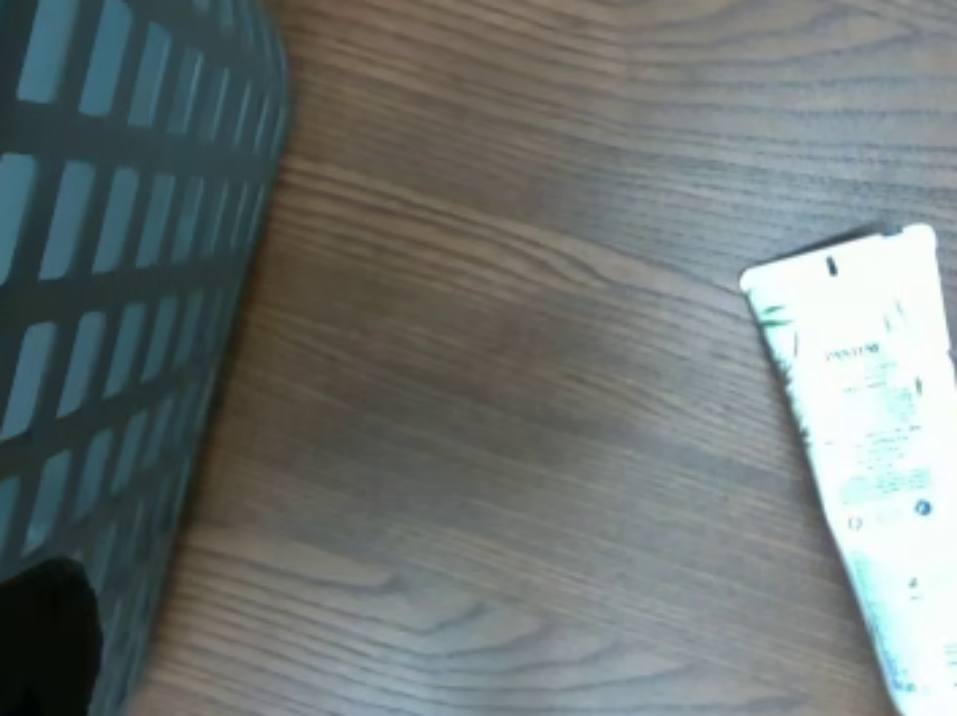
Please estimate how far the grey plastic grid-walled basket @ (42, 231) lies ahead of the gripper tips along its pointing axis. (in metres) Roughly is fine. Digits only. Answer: 0.10
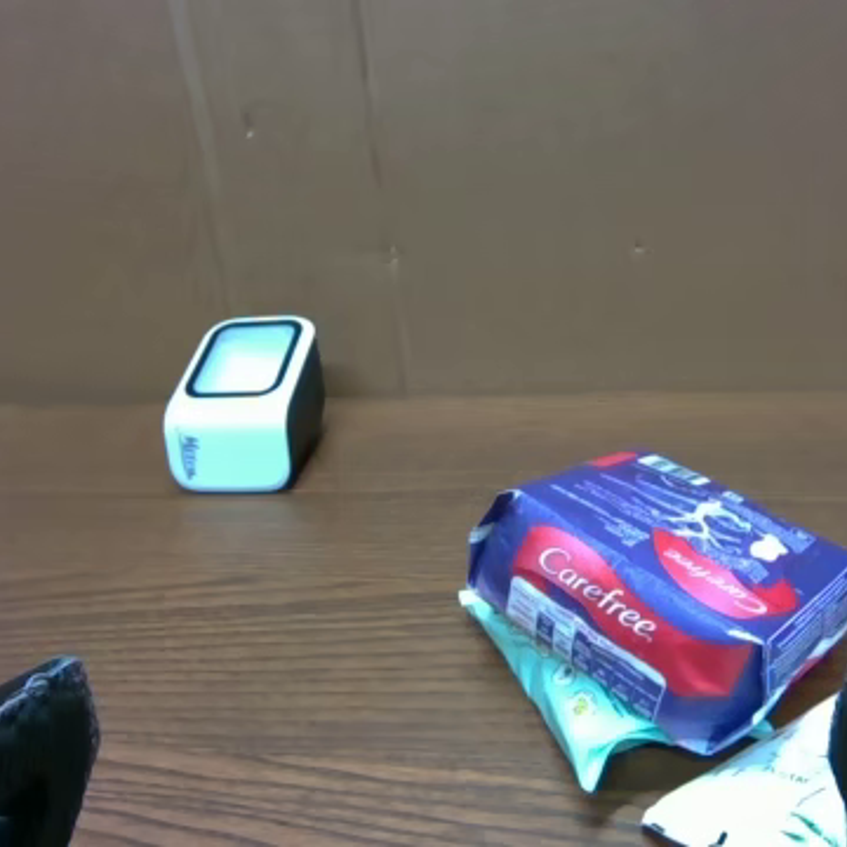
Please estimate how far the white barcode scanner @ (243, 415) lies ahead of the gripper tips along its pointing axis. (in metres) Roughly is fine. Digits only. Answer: 0.39
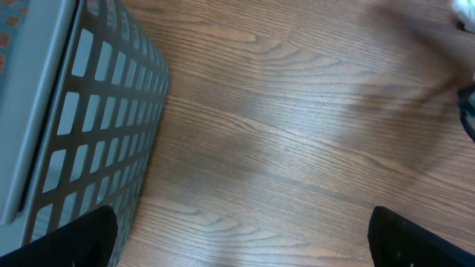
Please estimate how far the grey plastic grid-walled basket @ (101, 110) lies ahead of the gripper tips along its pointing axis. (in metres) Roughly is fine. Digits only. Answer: 0.10
